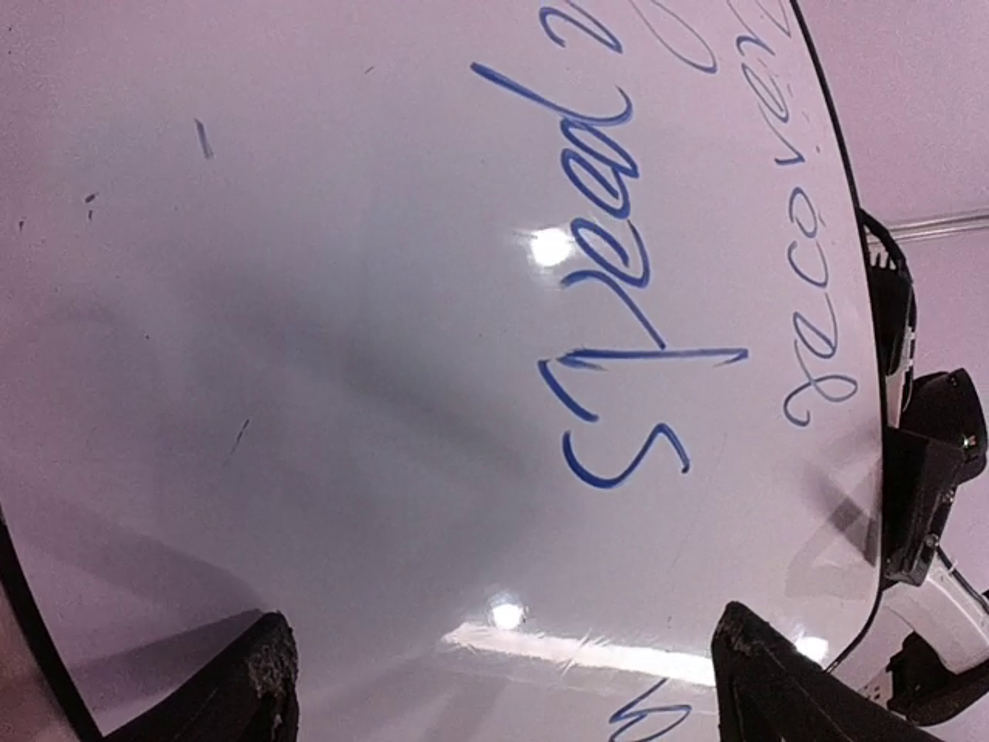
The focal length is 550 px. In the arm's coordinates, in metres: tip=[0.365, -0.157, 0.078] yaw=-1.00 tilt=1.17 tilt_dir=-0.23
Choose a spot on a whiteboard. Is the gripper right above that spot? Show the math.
Whiteboard: at (438, 328)
Spot straight below the gripper: (386, 623)
Gap right in the picture ≈ 0.003 m
Gap up in the picture ≈ 0.066 m
Picture right, in the arm's axes = (cos(yaw), sin(yaw)) = (cos(-1.00), sin(-1.00)) = (0.540, -0.841)
Picture up, in the arm's axes = (-sin(yaw), cos(yaw)) = (0.841, 0.540)
Move = gap right · picture right + gap up · picture up = 0.003 · (0.540, -0.841) + 0.066 · (0.841, 0.540) = (0.057, 0.033) m
Target = tip + move = (0.365, -0.157) + (0.057, 0.033) = (0.422, -0.124) m
Distance to move = √(0.057² + 0.033²) = 0.066 m
Lined up (within 0.02 m)? 0.066 ≥ 0.02, so no
